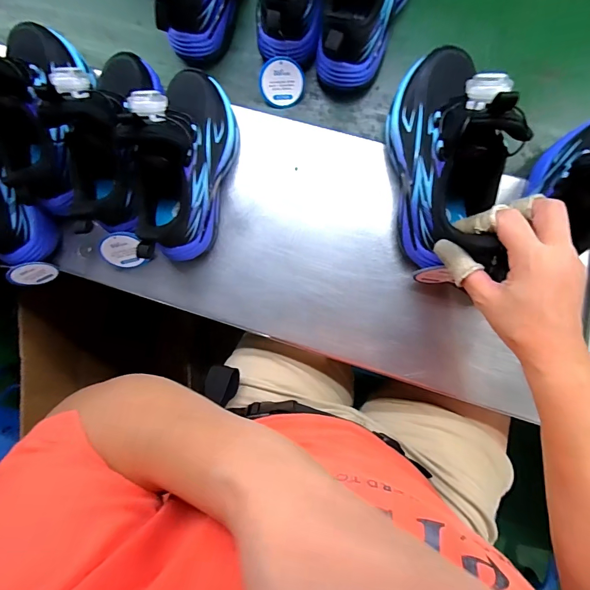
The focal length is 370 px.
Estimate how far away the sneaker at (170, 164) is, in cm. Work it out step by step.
Opposite edges: (176, 74), (206, 253)
True size across the view: about 17.8 cm
Size in the image = sqrt((206 - 176)^2 + (253 - 74)^2) = 181 px
Depth = focal length * true size / size in the image = 370 * 17.8 / 181 = 36.4 cm
